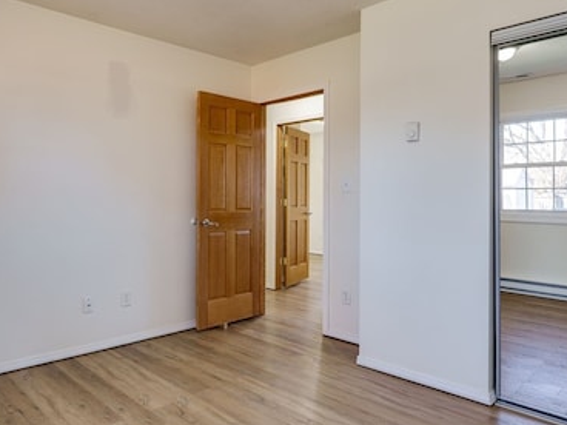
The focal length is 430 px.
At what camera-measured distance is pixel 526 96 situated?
280 cm

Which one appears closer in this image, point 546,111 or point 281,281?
point 546,111

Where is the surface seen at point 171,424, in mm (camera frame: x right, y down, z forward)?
(-620, 1151, 2284)

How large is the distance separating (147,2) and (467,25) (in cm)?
210

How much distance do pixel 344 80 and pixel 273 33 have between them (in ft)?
2.41

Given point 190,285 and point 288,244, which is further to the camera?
point 288,244

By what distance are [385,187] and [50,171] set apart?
96.4 inches

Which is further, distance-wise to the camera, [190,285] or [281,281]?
[281,281]

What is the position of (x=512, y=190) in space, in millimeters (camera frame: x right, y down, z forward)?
(1329, -138, 2825)

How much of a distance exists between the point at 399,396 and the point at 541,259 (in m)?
1.19

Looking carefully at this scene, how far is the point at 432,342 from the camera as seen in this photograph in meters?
3.01

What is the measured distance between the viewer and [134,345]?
11.3 ft

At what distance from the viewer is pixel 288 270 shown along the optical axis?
593 centimetres

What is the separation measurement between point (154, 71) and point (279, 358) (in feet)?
8.61

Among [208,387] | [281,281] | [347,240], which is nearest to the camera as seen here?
[208,387]

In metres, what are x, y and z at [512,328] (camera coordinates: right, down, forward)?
(1.34, 0.70, 2.88)

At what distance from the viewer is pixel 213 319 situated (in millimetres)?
3934

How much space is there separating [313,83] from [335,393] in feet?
8.53

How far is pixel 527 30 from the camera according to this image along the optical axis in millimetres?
2650

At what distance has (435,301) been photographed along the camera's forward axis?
300 cm

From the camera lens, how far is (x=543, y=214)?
283cm

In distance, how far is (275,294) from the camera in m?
5.50

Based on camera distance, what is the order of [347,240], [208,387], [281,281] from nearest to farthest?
[208,387] → [347,240] → [281,281]
